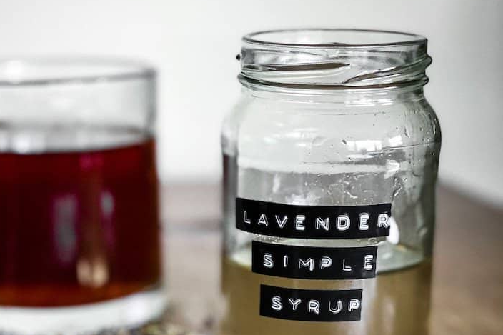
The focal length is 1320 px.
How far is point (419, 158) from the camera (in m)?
0.368
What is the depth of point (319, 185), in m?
0.364
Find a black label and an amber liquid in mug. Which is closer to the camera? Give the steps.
Black label: pixel (312, 219), depth ≈ 35.9 cm
Amber liquid in mug: pixel (50, 224), depth ≈ 43.4 cm
Compare the depths: 35.9 < 43.4
Answer: black label
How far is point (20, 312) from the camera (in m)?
0.446
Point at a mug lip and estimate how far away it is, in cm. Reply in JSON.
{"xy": [35, 71], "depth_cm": 46.9}
